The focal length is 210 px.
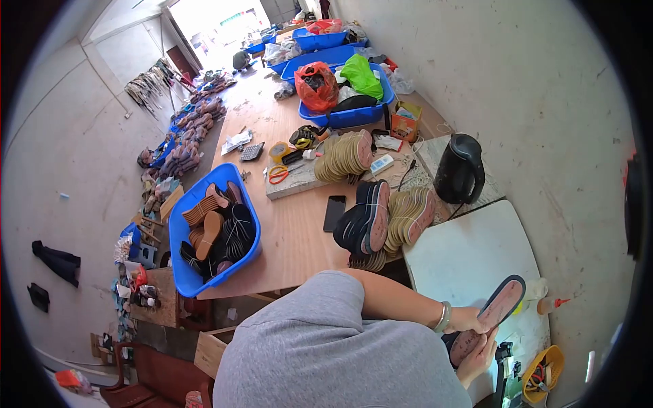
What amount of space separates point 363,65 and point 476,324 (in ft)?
4.274

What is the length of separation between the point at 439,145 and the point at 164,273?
6.652 ft

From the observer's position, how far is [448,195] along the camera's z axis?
0.679 metres

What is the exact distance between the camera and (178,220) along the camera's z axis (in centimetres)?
92.3

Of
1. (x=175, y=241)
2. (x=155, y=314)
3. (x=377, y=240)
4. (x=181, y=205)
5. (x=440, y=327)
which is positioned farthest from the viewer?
(x=155, y=314)

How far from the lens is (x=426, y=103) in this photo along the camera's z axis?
1.045m

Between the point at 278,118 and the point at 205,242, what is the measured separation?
0.950m

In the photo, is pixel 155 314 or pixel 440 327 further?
pixel 155 314

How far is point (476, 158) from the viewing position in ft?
1.592

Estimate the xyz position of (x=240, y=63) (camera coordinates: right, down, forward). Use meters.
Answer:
(-1.936, -3.378, 3.820)

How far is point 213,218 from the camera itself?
33.09 inches

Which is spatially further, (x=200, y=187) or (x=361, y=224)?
(x=200, y=187)

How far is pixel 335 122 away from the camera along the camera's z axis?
3.156ft

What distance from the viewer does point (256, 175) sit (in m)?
1.118

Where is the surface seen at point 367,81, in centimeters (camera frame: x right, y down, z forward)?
(25.2, -70.3, 100.3)

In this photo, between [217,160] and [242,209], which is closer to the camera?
[242,209]

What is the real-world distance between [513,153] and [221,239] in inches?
50.15

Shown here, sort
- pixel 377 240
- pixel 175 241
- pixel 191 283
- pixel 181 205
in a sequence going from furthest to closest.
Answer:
1. pixel 181 205
2. pixel 175 241
3. pixel 191 283
4. pixel 377 240

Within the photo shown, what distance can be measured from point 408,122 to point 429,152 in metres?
0.167

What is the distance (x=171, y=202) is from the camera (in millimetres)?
1425

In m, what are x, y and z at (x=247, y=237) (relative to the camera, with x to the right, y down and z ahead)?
(-0.276, 0.114, 0.740)

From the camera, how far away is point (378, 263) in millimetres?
679

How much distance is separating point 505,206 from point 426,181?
1.189 ft
